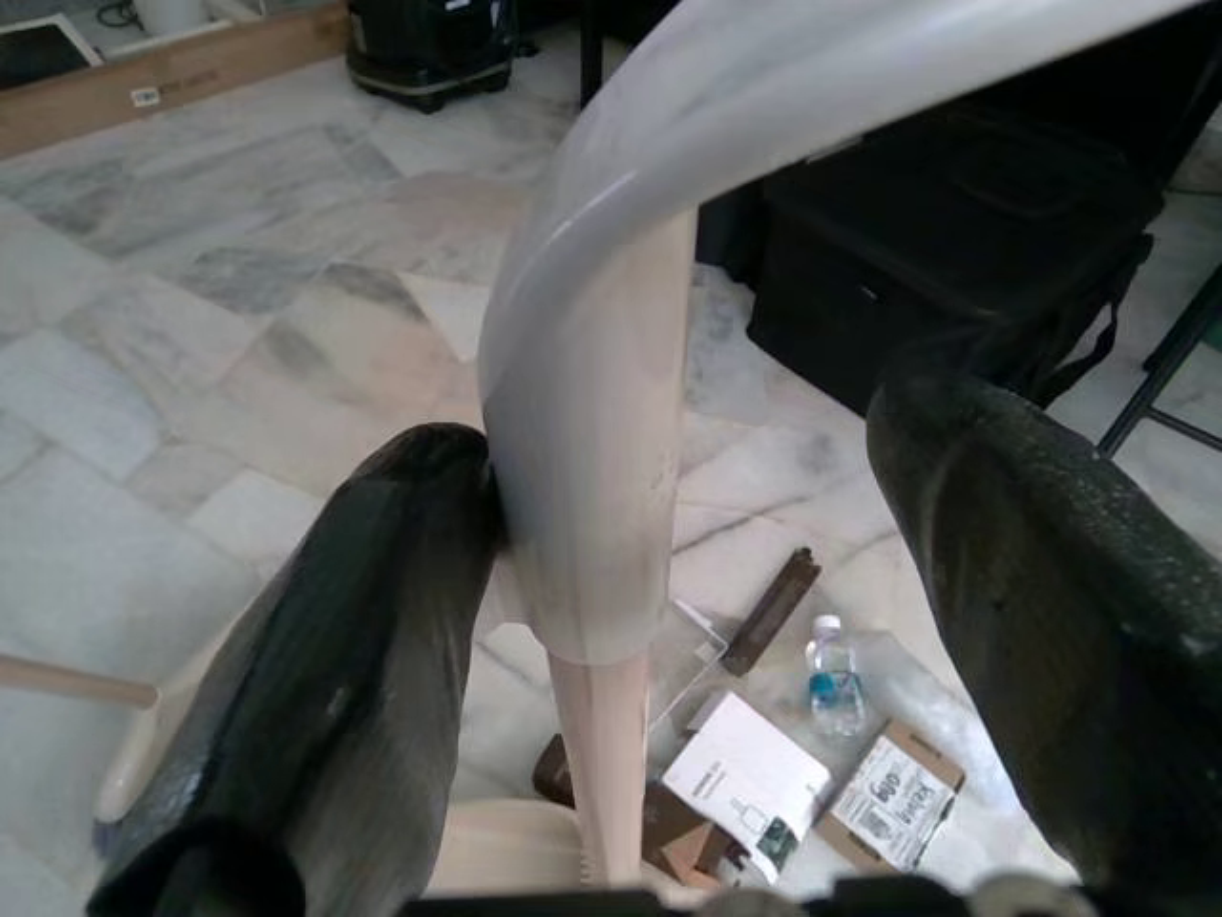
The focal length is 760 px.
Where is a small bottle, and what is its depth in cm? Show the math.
Position in the image: (837, 705)
Edge pixels: (820, 616), (844, 736)
Apparent size = sqrt((844 - 820)**2 + (736 - 616)**2) = 122 px
True size ~ 12.0 cm
Depth = focal length * true size / apparent size = 760 * 12.0 / 122 = 74.8 cm
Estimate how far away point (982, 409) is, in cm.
7.7
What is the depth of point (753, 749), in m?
0.71
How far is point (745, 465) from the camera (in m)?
0.97
